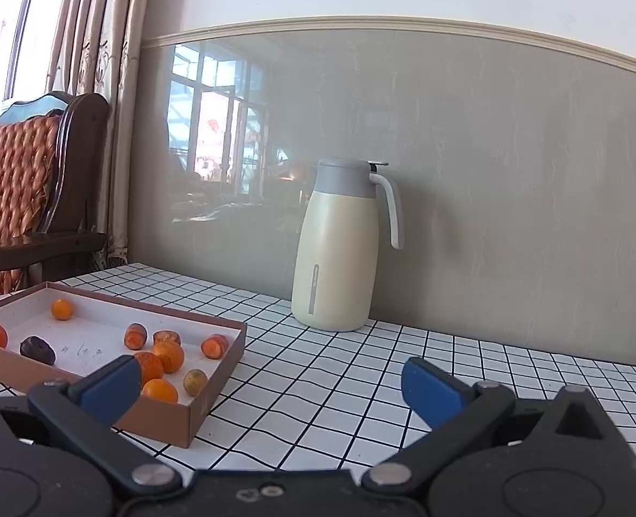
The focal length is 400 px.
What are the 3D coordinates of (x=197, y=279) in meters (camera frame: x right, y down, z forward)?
(-0.253, 0.044, 0.824)

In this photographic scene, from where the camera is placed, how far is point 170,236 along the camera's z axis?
895mm

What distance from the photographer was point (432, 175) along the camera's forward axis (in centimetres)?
69.4

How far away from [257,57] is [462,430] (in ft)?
2.79

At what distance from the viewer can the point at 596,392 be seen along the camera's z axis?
1.587 feet

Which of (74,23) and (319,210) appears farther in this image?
(74,23)

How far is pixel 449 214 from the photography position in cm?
69.3

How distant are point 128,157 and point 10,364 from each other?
0.68 meters

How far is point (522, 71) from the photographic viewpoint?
610 mm

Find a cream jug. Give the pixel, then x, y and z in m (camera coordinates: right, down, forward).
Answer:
(340,249), at (0.034, -0.014, 0.619)

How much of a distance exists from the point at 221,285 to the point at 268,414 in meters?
0.46

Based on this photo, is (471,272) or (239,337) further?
(471,272)

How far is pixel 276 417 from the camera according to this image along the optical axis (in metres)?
0.39

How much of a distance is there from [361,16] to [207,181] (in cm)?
47.7

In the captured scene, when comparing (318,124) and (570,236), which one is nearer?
(570,236)

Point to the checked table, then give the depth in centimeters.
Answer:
[337, 384], 47.7 centimeters

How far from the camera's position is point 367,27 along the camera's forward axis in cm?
68.8

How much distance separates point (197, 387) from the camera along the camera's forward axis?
0.39 m

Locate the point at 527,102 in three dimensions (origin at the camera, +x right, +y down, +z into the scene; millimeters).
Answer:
(384, -278, 617)
